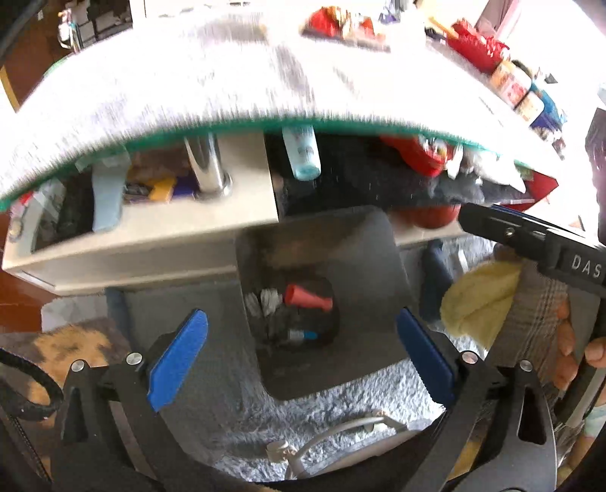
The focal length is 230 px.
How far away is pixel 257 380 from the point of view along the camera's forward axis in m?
0.383

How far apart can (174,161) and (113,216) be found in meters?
0.110

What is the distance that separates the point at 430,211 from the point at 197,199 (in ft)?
1.360

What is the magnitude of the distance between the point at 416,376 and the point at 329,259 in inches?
16.32

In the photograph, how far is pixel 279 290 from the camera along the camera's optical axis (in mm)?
236

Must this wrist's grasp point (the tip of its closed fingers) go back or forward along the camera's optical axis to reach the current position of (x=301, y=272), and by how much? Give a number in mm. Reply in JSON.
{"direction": "forward", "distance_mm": 116}

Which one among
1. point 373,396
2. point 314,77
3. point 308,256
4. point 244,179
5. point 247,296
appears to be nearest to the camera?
point 314,77

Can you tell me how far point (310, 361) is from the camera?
21.5 centimetres

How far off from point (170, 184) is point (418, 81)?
0.317m

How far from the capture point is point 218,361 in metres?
0.382

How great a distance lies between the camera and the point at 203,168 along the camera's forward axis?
0.225 metres

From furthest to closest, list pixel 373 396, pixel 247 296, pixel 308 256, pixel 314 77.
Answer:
1. pixel 373 396
2. pixel 308 256
3. pixel 247 296
4. pixel 314 77

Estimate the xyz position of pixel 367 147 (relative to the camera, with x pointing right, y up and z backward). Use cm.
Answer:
(10.7, 16.4, -36.5)

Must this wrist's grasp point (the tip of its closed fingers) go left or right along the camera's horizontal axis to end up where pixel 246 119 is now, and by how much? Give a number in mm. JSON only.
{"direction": "left", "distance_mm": 31}

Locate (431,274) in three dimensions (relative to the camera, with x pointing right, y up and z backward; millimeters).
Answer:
(309, -75, -506)

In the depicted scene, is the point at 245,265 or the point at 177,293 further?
the point at 177,293

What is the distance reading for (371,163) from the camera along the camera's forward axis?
35.3 centimetres

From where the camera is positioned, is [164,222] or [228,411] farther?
[228,411]

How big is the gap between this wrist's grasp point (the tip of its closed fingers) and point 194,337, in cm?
6.3

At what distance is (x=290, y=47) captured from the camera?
0.162 metres

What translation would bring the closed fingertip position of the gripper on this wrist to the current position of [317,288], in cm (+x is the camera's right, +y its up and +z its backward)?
(1.4, -1.3, -11.3)

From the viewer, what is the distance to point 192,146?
0.630 ft

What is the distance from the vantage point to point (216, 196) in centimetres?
26.5

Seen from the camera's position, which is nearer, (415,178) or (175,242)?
(175,242)

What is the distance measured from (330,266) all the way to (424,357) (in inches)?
7.01

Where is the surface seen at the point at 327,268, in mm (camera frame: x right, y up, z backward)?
(26, -28, -253)

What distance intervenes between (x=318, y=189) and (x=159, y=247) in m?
0.224
